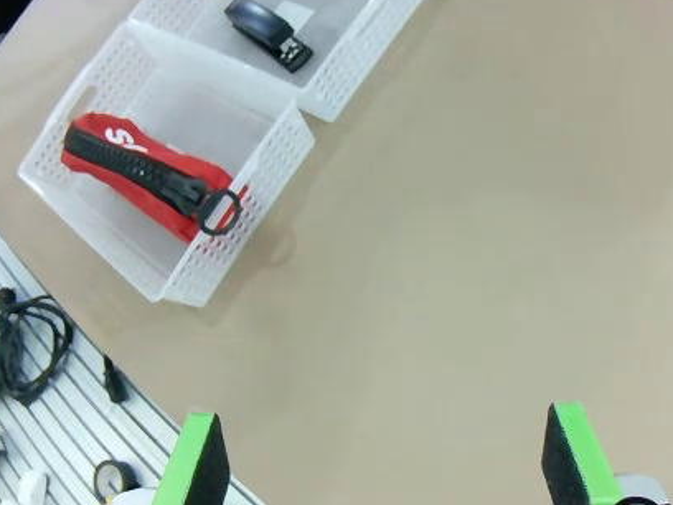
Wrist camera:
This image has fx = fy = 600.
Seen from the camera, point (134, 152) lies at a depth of 50 cm.
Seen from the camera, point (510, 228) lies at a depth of 47 cm.
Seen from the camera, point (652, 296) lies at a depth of 41 cm.
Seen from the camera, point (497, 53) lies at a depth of 53 cm.
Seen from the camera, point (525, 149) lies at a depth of 49 cm.
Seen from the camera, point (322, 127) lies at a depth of 57 cm.
